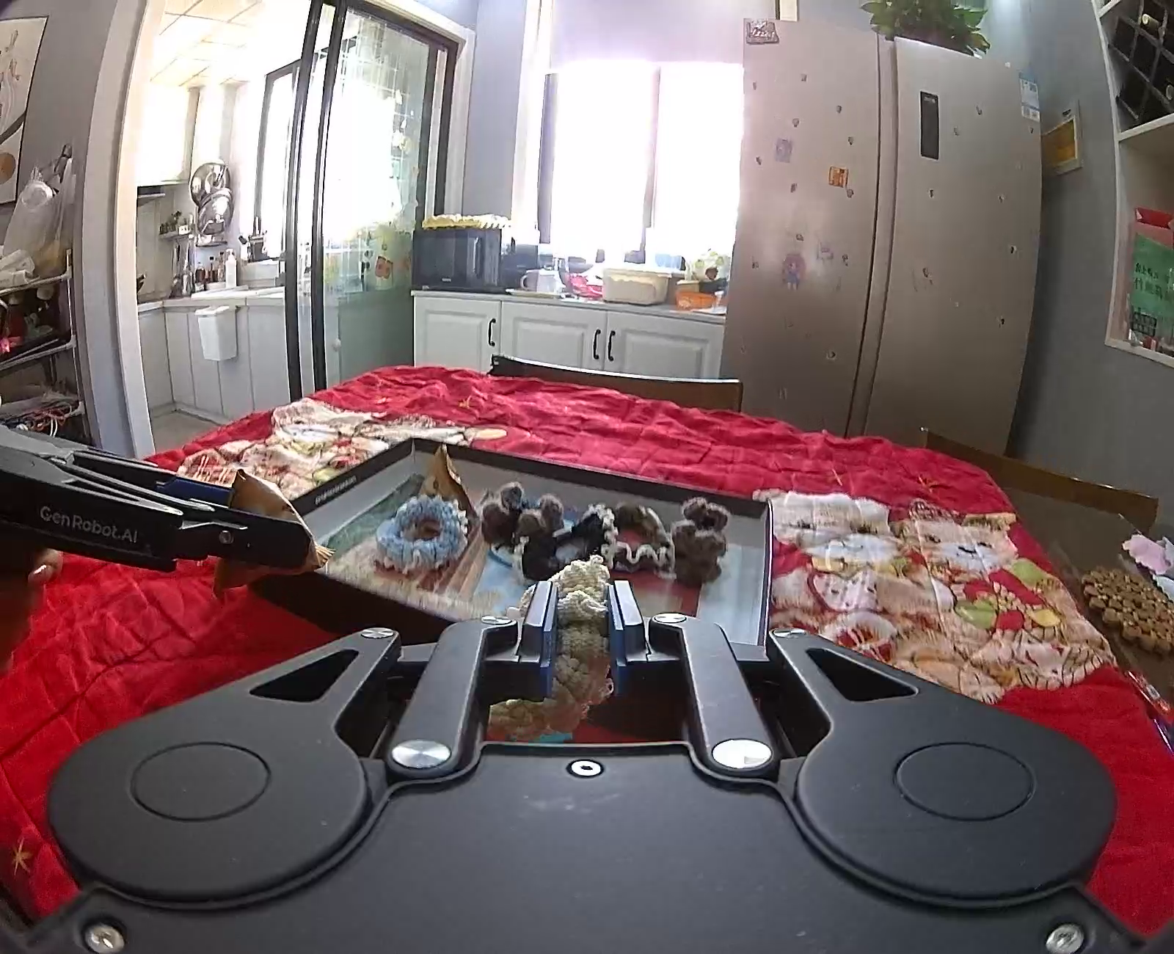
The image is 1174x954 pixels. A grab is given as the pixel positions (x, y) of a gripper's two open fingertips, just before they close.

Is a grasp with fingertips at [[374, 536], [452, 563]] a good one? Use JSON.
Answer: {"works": true}

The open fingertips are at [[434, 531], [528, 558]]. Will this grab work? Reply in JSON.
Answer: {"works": false, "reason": "finger_hits_object"}

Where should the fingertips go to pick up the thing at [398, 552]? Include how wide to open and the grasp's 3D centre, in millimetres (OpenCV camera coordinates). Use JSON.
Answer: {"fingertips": [[375, 567], [470, 525]], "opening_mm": 82, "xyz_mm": [-110, 57, 364]}

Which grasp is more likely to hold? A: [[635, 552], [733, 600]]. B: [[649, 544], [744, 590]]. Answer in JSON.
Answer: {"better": "B", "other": "slips"}

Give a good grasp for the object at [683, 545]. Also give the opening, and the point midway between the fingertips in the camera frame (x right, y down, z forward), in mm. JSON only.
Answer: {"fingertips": [[644, 569], [741, 564]], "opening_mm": 68, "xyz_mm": [73, 69, 351]}

